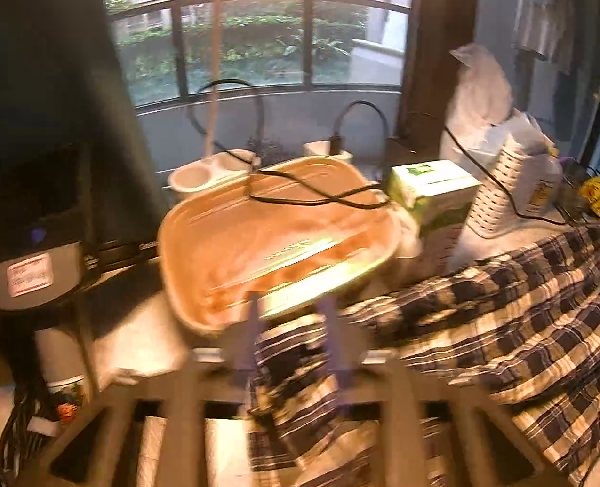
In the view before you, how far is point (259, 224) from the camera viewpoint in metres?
0.200

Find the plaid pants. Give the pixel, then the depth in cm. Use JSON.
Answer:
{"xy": [530, 331], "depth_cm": 18.9}

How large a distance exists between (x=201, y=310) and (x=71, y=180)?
0.124 m

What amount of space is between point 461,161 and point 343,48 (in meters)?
1.725

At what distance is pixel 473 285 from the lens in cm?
19.4

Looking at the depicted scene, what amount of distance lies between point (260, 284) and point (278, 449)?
107 millimetres

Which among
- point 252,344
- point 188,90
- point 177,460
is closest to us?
point 177,460

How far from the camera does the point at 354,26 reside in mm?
1437

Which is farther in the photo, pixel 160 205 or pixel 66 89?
pixel 160 205

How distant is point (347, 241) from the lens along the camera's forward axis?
7.53 inches

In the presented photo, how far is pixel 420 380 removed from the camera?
73mm

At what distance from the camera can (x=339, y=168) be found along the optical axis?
0.230m

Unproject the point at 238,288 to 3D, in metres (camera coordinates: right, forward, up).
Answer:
(-0.038, 0.175, -0.028)

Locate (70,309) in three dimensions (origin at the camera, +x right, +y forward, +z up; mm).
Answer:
(-140, 133, -43)

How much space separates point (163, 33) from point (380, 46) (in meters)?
1.407

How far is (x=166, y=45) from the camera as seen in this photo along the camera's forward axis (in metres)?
1.210

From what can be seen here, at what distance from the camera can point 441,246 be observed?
227 millimetres
